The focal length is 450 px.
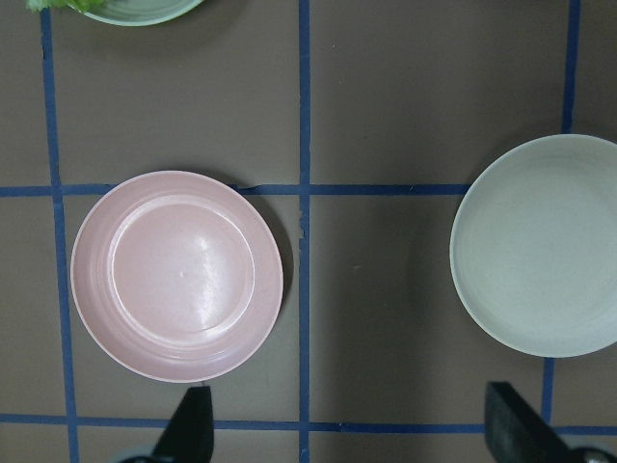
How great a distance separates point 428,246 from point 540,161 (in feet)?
0.408

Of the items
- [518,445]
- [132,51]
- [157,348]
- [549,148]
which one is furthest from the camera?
[157,348]

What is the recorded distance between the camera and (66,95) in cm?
42.6

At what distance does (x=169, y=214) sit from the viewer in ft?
1.428

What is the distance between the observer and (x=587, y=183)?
16.13 inches

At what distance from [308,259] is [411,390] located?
169 millimetres

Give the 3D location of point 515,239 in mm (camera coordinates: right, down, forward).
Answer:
(192, 6, 421)

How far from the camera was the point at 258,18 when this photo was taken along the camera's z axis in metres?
0.412

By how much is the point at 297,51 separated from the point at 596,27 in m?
0.272

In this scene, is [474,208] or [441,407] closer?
[474,208]

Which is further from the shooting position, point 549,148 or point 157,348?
point 157,348

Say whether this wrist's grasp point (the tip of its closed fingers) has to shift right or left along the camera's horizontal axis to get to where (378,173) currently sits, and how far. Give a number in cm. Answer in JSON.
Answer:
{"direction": "right", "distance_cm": 5.2}

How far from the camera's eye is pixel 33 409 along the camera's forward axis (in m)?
0.469

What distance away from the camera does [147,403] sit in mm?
465

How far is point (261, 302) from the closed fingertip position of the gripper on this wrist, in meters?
0.286

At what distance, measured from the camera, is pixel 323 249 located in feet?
1.435

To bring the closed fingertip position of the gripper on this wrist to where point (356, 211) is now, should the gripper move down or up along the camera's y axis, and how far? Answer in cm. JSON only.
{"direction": "up", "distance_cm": 7.8}

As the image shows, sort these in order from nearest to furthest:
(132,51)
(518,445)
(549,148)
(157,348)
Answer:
(518,445)
(549,148)
(132,51)
(157,348)

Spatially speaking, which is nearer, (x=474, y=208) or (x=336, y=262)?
(x=474, y=208)

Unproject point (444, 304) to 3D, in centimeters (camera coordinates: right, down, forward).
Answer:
(13.1, 7.0, 43.9)

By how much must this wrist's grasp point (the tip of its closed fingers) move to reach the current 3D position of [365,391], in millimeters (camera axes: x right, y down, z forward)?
(43, 102, 293)

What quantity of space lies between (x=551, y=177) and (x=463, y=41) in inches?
5.83

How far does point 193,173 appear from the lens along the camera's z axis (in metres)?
0.433

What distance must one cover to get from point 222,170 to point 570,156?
1.046ft

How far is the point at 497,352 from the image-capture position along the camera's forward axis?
0.444 m

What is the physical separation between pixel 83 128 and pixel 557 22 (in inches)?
17.82

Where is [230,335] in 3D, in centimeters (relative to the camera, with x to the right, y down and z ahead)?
(-8.0, 10.1, 44.6)
